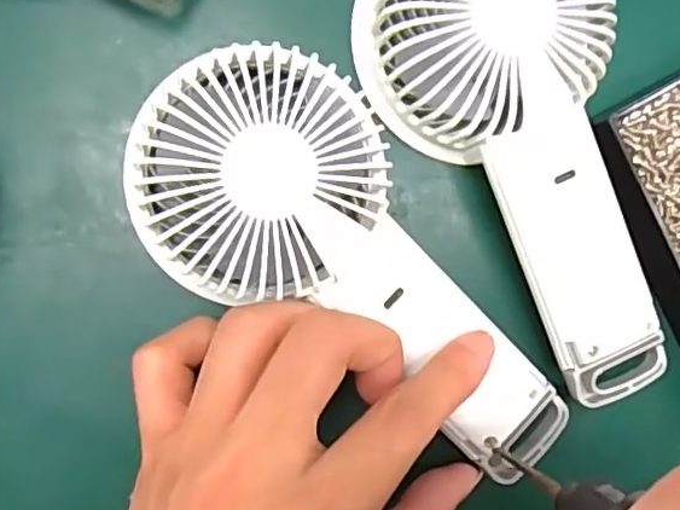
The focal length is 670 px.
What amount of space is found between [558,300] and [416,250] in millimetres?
56

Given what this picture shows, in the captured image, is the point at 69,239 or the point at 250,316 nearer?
the point at 250,316

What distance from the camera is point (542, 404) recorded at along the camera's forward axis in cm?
24.1

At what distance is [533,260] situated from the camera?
0.237 metres

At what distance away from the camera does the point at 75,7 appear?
23.9 cm

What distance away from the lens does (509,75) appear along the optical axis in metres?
0.218

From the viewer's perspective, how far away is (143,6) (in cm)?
24.2

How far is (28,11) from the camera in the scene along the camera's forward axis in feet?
0.777

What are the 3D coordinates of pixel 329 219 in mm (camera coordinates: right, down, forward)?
(-3, -11, 210)

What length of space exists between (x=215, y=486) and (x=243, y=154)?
0.313 ft

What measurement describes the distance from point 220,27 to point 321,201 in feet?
0.287

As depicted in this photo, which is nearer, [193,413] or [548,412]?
[193,413]

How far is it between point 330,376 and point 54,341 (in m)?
0.105

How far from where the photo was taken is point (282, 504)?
0.172 m

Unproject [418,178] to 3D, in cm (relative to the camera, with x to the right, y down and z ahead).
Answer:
(3.0, -2.9, 25.2)

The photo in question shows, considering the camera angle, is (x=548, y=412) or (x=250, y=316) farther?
(x=548, y=412)

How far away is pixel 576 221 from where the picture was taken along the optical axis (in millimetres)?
232

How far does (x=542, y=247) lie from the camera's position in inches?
9.26

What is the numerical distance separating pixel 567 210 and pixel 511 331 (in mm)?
54

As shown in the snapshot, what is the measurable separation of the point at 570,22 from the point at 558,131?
1.38 inches

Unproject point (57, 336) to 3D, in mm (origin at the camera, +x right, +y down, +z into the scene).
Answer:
(-97, 28, 233)
